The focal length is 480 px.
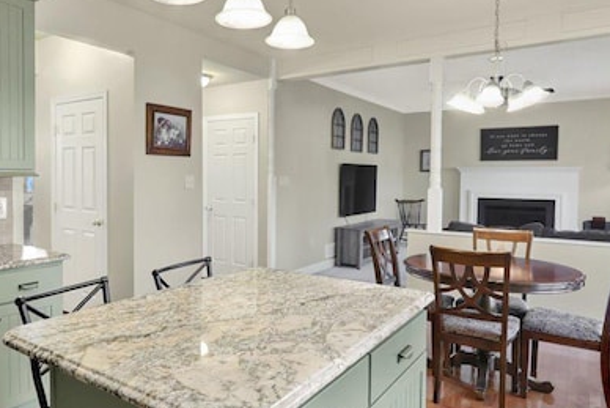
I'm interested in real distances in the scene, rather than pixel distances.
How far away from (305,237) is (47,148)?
3287mm

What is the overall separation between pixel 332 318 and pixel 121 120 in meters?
2.99

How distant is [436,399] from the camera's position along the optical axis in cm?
292

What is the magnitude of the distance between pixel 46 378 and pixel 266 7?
2989 mm

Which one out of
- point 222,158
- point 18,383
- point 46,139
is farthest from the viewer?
point 222,158

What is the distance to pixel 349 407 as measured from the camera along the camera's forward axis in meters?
1.25

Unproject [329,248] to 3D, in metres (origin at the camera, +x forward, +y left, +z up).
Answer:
(6.89, -0.31, -0.62)

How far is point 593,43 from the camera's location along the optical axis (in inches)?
208

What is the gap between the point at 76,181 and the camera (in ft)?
13.7

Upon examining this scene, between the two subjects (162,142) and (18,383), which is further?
(162,142)

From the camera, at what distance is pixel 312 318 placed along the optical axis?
146 centimetres

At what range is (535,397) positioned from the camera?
307 centimetres

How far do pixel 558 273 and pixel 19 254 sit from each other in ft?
10.4

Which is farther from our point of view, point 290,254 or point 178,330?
point 290,254

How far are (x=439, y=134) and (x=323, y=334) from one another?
383 centimetres

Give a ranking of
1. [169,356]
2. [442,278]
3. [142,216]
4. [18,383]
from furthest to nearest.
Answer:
[142,216] > [442,278] > [18,383] > [169,356]

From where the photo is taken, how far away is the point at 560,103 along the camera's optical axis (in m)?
8.67

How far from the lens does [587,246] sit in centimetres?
412

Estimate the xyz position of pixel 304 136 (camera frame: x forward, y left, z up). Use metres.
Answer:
(6.26, 0.04, 0.88)

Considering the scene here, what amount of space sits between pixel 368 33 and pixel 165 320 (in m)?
3.87

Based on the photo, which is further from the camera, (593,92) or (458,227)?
(593,92)

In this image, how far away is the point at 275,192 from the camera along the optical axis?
5663 millimetres

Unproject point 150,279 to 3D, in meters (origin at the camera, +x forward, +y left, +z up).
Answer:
(3.85, 1.29, -0.62)
